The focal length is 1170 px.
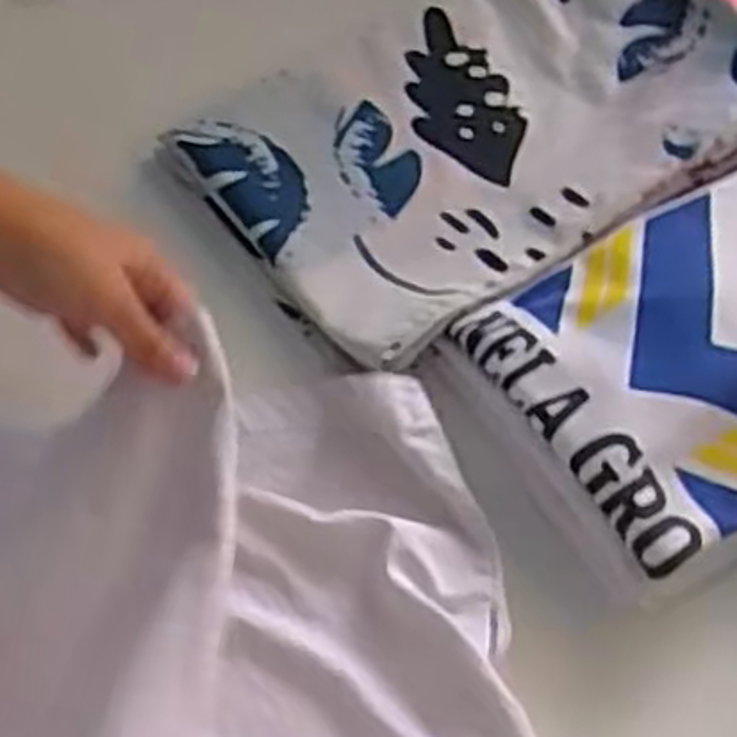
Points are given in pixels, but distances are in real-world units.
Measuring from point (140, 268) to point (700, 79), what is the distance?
15.99 inches

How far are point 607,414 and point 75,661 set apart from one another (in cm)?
27.6

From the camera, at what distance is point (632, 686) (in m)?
0.56

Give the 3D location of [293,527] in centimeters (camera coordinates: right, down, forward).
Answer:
(-3.8, 7.9, 57.8)

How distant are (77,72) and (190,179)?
0.17 meters

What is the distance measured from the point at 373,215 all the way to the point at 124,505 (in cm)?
24.5

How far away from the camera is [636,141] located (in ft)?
2.35

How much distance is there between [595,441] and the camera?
0.57 metres

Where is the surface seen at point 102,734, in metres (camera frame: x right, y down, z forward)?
(-0.100, 0.138, 0.433)

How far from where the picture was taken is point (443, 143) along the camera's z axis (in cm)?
72.0

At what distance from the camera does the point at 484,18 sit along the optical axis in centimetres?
77.3

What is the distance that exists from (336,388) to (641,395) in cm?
15.4

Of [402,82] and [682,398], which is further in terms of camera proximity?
[402,82]

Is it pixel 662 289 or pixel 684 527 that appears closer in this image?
pixel 684 527

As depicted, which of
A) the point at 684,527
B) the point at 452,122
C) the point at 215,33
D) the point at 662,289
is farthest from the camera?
the point at 215,33

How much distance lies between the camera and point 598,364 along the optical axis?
59.2 cm

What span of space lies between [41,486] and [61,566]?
5.1cm

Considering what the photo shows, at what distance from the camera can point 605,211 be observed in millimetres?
675

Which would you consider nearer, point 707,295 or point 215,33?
point 707,295

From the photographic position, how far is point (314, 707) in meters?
0.54

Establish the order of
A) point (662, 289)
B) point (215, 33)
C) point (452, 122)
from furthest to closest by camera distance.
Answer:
point (215, 33)
point (452, 122)
point (662, 289)

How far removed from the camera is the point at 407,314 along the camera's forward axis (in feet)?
2.04

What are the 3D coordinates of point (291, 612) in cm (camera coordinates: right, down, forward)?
(-3.8, 11.8, 56.2)
